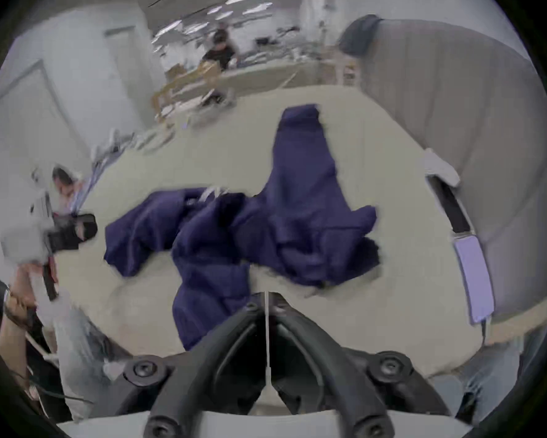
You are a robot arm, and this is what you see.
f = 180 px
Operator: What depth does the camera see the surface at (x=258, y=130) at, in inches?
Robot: 19.8 in
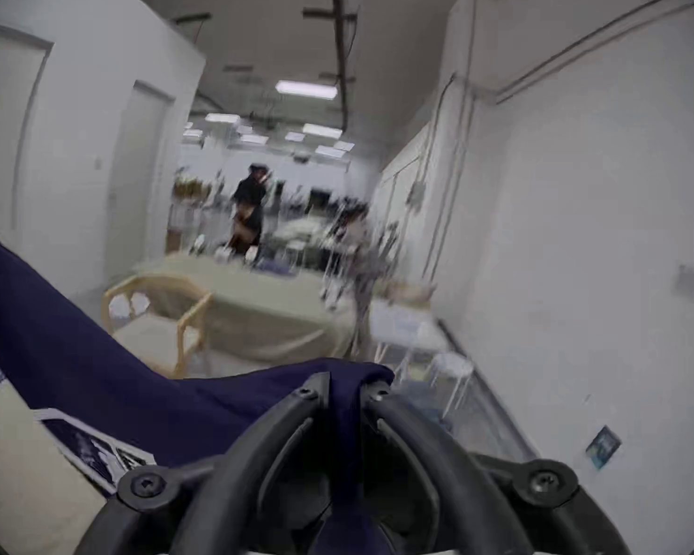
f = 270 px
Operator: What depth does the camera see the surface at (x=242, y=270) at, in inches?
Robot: 101.5 in
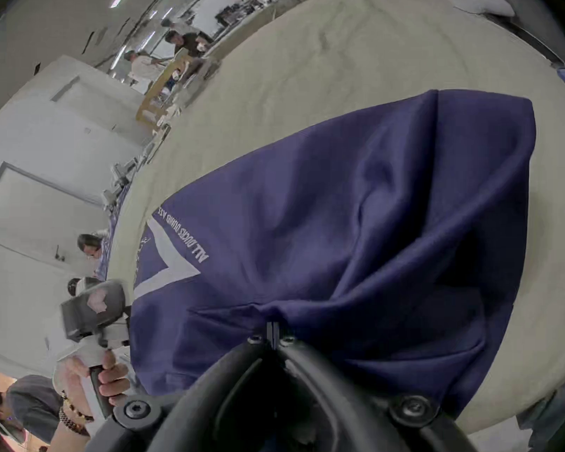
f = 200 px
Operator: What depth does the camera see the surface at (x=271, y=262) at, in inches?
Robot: 5.1 in
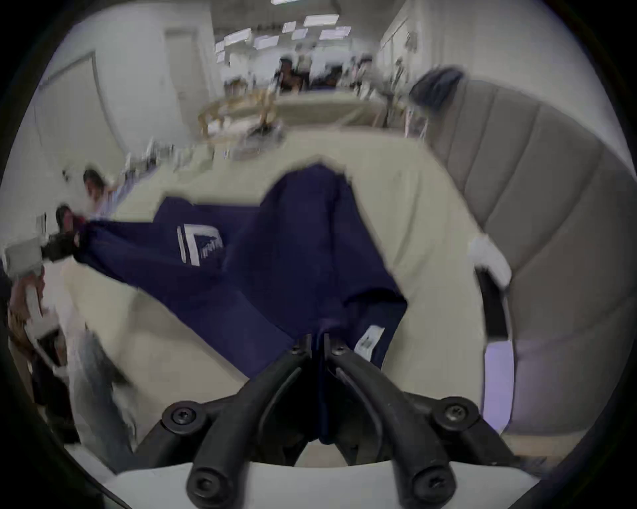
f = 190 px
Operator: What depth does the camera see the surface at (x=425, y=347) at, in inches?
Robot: 8.4 in
